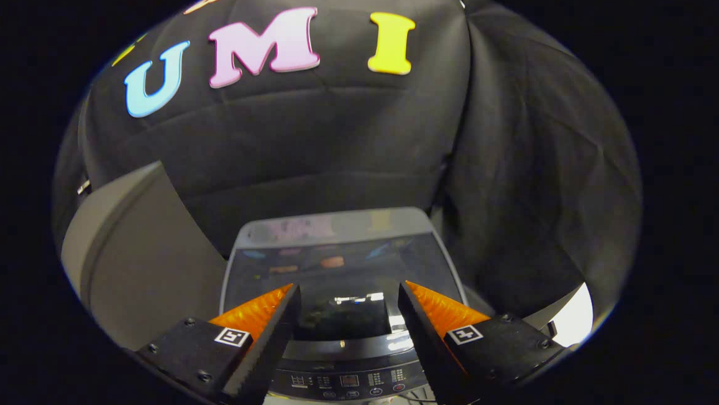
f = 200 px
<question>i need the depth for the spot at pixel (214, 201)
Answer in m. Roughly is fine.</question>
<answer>Close to 0.67 metres.</answer>
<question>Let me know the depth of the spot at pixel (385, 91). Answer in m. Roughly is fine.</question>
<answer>About 0.58 metres.</answer>
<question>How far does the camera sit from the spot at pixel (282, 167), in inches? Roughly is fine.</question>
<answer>About 26 inches from the camera.</answer>
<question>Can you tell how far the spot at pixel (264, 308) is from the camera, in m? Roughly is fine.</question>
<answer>The depth is 0.10 metres.</answer>
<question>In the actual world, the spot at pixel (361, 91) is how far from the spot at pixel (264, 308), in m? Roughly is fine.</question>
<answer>Estimated: 0.67 metres.</answer>
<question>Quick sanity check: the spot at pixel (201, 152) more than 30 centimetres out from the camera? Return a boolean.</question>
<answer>true</answer>
